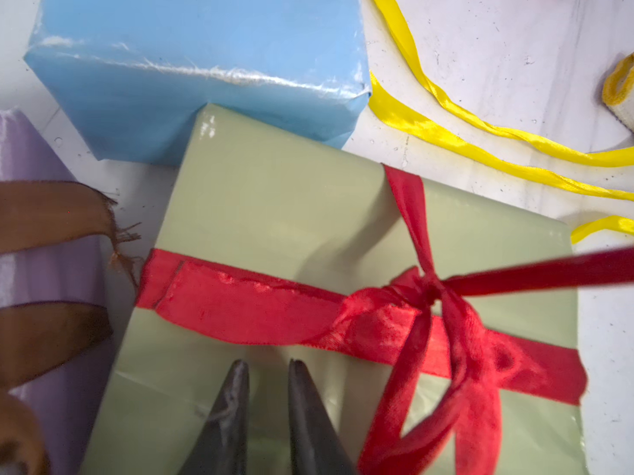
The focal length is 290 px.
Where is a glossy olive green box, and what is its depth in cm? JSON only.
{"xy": [282, 206], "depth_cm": 11.3}
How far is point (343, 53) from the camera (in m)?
0.120
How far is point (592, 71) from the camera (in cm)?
25.7
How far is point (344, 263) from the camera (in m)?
0.110
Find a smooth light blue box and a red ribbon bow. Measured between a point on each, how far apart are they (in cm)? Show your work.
Smooth light blue box: at (158, 37), depth ≈ 10.8 cm
Red ribbon bow: at (224, 301), depth ≈ 10.0 cm
Gap in the image plane ≈ 9.3 cm
Depth gap = 10.8 − 10.0 = 0.8 cm
Straight-line distance = √(gap in the image plane² + depth gap²) = √(9.3² + 0.8²) = 9.3 cm
